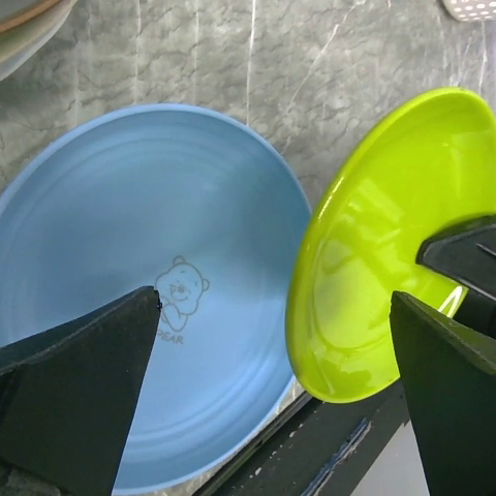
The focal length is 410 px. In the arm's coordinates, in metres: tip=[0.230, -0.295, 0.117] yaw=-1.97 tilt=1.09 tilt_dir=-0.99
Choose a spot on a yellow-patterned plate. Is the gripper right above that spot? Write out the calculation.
Yellow-patterned plate: at (423, 175)
Where the gripper would land: (273, 298)
Offset right in the image ≈ 0.077 m
Offset up in the image ≈ 0.052 m
Image right, in the arm's axes = (cos(yaw), sin(yaw)) = (cos(-1.97), sin(-1.97)) = (-0.389, -0.921)
Image up, in the arm's axes = (-sin(yaw), cos(yaw)) = (0.921, -0.389)
Move = offset right × image right + offset up × image up = 0.077 × (-0.389, -0.921) + 0.052 × (0.921, -0.389) = (0.018, -0.091) m
Target = tip + move = (0.230, -0.295) + (0.018, -0.091) = (0.248, -0.386) m
Length of the move = √(0.018² + (-0.091)²) = 0.093 m
Lined up (within 0.02 m)? 0.093 ≥ 0.02, so no
